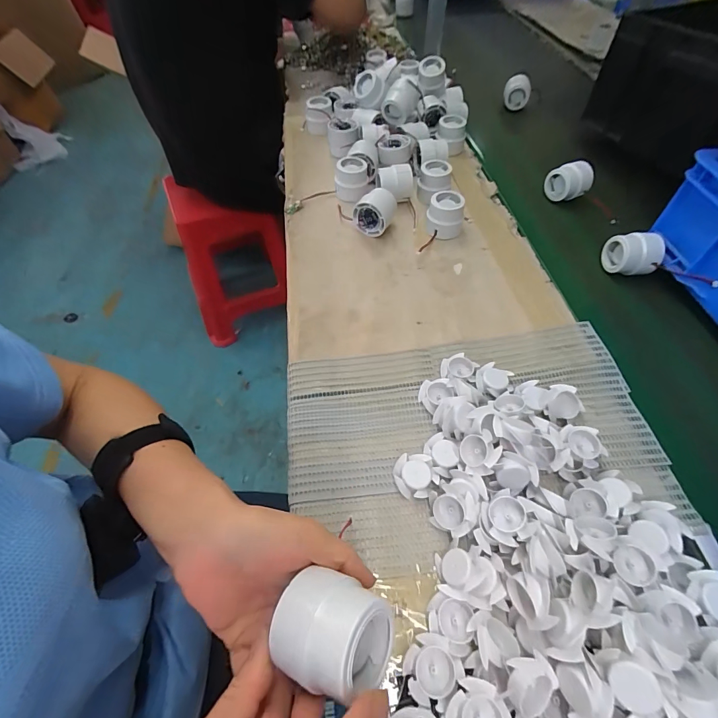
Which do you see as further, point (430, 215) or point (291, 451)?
point (430, 215)

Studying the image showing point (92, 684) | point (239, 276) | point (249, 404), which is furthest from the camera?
point (239, 276)

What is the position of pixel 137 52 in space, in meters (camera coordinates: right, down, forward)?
(-0.524, -0.726, 0.880)

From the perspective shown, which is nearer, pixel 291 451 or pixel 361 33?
pixel 291 451

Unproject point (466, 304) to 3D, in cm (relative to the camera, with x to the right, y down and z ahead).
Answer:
(14.0, -7.1, 48.4)

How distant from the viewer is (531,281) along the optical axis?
1.613 ft

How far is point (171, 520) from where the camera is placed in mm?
224

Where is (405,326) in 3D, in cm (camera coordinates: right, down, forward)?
(5.7, -4.0, 45.3)

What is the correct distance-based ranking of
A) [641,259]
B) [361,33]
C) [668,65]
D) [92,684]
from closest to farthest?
[92,684]
[641,259]
[668,65]
[361,33]

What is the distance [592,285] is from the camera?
540mm

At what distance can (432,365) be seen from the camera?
16.75 inches

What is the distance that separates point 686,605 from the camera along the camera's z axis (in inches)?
10.38

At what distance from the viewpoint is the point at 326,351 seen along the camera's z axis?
0.43m

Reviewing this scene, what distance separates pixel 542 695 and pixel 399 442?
0.664 feet

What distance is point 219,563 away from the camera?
0.21 m

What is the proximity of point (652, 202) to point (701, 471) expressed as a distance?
446 millimetres

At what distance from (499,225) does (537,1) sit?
1756 mm

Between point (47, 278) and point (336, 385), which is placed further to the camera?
point (47, 278)

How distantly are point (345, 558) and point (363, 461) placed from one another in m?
0.13

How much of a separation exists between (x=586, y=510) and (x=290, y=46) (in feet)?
5.52

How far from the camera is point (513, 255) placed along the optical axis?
525 millimetres

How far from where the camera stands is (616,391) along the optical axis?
39.7 cm

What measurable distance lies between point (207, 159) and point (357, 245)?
76.4cm
